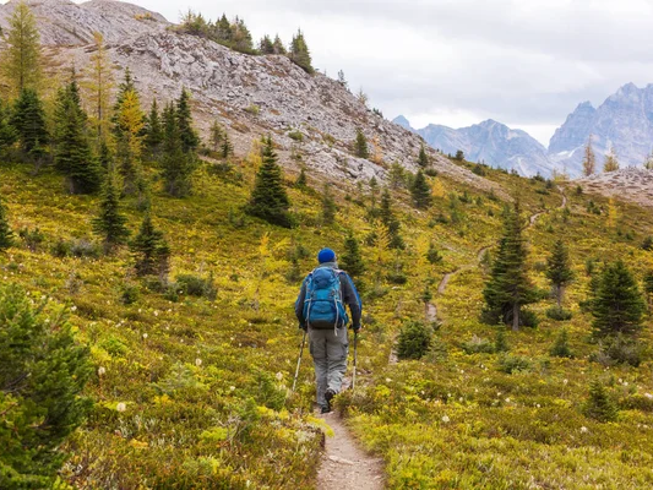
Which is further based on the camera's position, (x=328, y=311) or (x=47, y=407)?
(x=328, y=311)

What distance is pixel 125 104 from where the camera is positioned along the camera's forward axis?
164ft

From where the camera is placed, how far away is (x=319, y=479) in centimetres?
543

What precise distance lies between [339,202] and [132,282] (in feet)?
152

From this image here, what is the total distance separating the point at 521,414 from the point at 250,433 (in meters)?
6.82

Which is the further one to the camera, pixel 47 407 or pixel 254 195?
pixel 254 195

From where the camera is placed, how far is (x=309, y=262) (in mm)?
39230

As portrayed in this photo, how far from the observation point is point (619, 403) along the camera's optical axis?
1241 cm

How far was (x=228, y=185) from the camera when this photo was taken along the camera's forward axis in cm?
5450

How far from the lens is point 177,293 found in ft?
71.9

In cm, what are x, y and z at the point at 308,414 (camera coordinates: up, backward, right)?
(-315, -801, -34)

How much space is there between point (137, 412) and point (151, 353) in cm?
391

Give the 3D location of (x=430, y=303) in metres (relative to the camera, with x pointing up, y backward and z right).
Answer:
(-4.63, -34.51, 8.28)

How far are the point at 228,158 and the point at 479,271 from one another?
39822 mm

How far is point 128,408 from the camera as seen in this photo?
220 inches

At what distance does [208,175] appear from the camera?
56.0 meters

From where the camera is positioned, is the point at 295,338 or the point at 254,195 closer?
the point at 295,338

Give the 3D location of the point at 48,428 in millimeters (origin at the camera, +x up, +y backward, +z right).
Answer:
(-1144, -2668, -1737)

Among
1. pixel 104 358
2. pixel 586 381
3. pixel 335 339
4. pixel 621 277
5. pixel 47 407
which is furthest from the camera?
pixel 621 277

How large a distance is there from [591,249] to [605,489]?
242 ft

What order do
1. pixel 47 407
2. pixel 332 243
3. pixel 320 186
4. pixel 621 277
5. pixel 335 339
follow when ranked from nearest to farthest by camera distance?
pixel 47 407
pixel 335 339
pixel 621 277
pixel 332 243
pixel 320 186

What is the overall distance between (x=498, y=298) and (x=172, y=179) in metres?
34.8

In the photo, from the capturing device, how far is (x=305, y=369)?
40.9 ft
